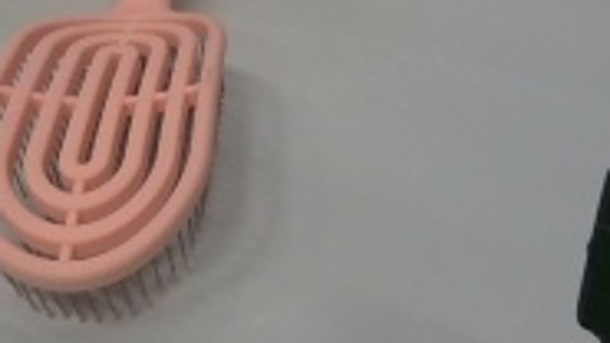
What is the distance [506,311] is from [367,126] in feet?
0.262

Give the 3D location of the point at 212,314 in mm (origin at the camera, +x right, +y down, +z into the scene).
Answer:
(-26, 39, 196)

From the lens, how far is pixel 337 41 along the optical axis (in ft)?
0.936

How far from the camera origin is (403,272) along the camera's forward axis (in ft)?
0.684

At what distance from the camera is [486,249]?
0.216 metres

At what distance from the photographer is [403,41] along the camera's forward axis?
286mm

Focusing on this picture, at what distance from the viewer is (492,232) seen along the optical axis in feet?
0.720

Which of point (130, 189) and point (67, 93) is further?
point (67, 93)

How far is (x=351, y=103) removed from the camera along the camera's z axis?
25.9 centimetres

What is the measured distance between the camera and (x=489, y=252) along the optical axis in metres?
0.214

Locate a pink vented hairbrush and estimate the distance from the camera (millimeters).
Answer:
(110, 123), 203 millimeters

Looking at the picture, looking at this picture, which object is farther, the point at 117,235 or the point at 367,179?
the point at 367,179

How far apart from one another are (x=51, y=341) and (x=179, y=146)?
6.4 cm

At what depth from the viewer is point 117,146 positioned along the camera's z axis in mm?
200

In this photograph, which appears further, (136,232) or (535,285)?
(535,285)

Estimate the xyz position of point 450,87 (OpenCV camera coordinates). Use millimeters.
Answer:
(51, -30, 266)

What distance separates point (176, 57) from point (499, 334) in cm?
12.5

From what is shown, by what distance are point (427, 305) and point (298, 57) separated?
0.117 metres
